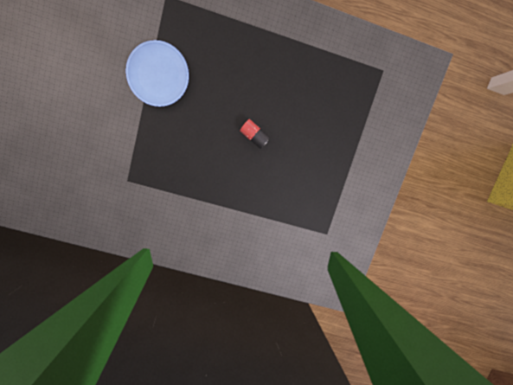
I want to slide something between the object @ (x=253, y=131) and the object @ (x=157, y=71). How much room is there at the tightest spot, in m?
0.146 m
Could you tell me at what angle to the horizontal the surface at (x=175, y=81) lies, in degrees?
2°
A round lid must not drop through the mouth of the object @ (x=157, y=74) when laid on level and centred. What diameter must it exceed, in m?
0.123 m
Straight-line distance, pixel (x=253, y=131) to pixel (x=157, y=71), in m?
0.248 m
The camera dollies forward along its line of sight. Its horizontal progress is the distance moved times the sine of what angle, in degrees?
9°
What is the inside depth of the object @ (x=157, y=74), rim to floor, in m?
0.008 m
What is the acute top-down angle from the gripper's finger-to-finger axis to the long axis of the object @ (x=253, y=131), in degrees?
39°
